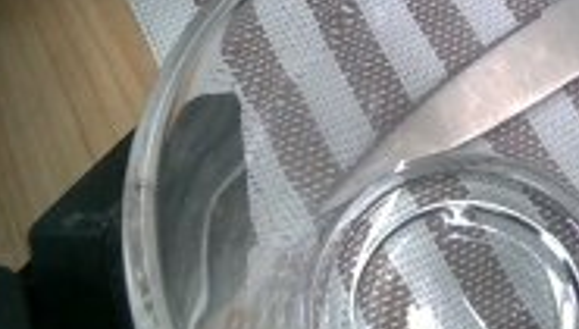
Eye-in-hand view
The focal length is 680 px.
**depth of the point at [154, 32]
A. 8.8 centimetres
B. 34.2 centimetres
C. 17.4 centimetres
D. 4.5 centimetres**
C

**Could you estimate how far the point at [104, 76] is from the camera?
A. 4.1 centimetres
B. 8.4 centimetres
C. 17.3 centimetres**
C

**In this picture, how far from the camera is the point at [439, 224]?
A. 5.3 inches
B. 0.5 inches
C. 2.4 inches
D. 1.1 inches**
A

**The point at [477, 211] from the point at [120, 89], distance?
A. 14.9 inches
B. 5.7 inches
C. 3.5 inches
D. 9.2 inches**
C

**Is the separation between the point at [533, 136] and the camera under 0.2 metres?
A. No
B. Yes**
B

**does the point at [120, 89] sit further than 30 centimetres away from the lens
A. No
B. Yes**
A

